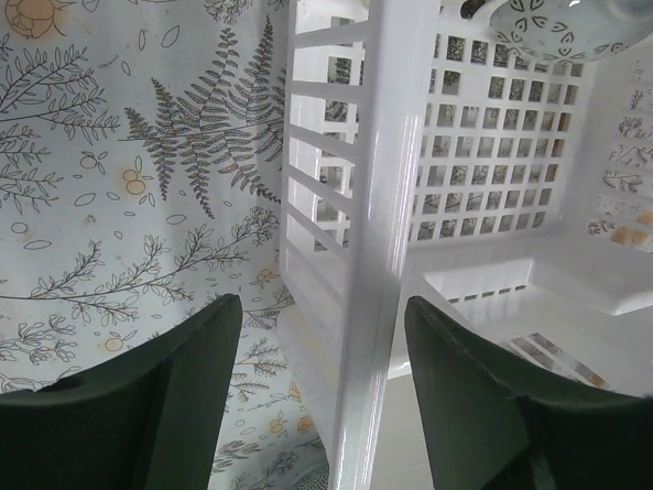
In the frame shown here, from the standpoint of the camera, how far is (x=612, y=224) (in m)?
0.425

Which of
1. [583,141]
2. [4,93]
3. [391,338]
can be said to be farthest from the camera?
[583,141]

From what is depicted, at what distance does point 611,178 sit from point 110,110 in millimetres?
423

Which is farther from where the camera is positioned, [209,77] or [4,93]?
[209,77]

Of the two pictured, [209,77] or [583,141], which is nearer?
[209,77]

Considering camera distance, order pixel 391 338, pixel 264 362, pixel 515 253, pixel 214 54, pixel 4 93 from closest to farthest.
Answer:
1. pixel 391 338
2. pixel 4 93
3. pixel 214 54
4. pixel 264 362
5. pixel 515 253

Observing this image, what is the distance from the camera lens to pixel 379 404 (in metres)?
0.143

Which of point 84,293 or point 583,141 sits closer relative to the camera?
point 84,293

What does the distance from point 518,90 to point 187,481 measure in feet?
1.013

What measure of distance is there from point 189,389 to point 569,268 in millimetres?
300

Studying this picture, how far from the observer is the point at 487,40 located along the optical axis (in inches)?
10.66

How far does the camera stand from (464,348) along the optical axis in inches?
3.68

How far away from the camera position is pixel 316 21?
0.208 metres

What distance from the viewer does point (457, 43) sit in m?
0.264

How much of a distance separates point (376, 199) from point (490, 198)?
241 millimetres

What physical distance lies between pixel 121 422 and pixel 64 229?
184 mm

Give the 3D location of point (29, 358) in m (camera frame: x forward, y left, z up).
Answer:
(0.229, 0.160, -0.061)

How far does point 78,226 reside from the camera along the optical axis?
0.218 meters

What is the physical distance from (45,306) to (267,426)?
174mm

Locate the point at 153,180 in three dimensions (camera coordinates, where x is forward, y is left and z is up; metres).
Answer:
(0.226, 0.091, 0.034)

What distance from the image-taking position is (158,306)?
0.250 meters

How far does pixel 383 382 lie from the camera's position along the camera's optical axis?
0.140 m

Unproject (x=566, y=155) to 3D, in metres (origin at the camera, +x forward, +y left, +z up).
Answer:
(0.344, -0.196, 0.073)
